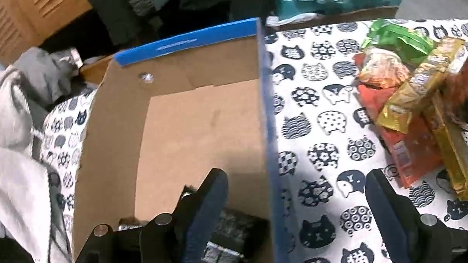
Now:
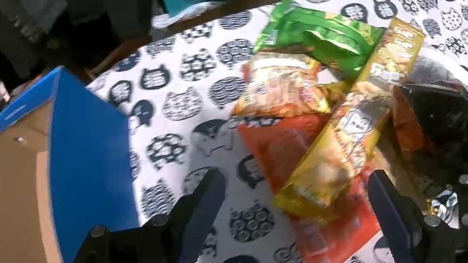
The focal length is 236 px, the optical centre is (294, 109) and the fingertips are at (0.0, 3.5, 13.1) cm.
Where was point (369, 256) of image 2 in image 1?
[434, 182]
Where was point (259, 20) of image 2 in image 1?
[362, 29]
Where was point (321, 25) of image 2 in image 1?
[406, 35]
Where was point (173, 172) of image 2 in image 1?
[310, 110]
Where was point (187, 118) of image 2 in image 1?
[318, 80]
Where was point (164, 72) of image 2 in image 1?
[299, 50]
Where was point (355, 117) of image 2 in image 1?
[420, 77]
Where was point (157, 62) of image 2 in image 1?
[293, 43]
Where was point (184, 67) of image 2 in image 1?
[313, 50]
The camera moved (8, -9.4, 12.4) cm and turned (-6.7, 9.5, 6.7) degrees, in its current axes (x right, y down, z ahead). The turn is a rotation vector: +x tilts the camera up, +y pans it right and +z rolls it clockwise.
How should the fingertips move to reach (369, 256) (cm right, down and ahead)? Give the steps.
Same point in image 1: (434, 182)
Lens distortion: too large to triangulate
Estimated depth ≈ 18.5 cm
Right of the camera ≈ 7.1 cm
Down from the camera ≈ 13.9 cm
Offset = (right, down, depth) − fingertips = (7.1, 13.9, 18.5) − (0.0, 3.5, 13.1) = (7.1, 10.4, 5.4) cm
Would closing now pinch that exact spot? no
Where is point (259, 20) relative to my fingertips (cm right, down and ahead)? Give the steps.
Same point in image 1: (362, 29)
Lens distortion: too large to triangulate
Estimated depth ≈ 26.6 cm
Right of the camera ≈ -4.2 cm
Down from the camera ≈ -10.6 cm
Offset = (right, down, depth) − fingertips = (-4.2, -10.6, 26.6) − (0.0, 3.5, 13.1) = (-4.2, -14.1, 13.5) cm
Would closing now pinch that exact spot? no
